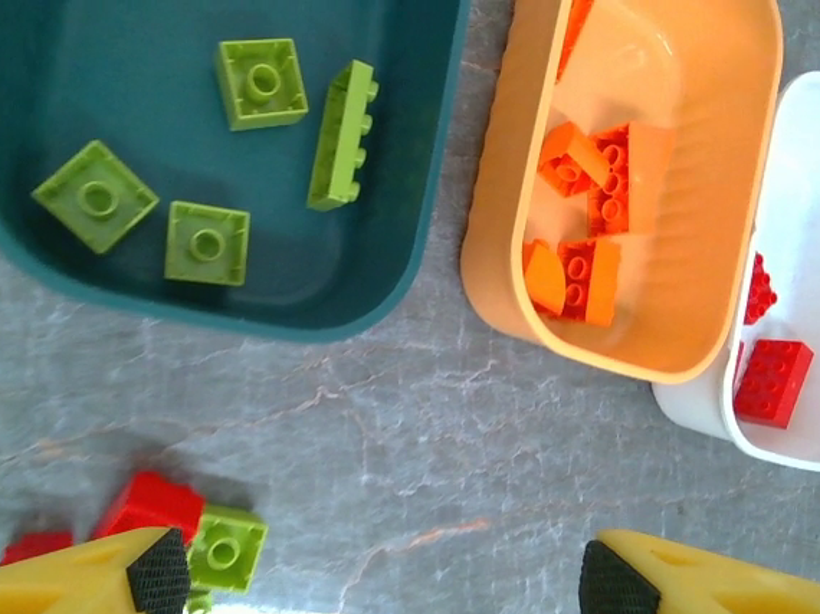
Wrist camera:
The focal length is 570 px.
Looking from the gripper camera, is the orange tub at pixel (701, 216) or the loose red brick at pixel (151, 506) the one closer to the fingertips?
the loose red brick
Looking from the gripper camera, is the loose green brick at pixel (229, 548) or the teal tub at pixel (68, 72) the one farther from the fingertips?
the teal tub
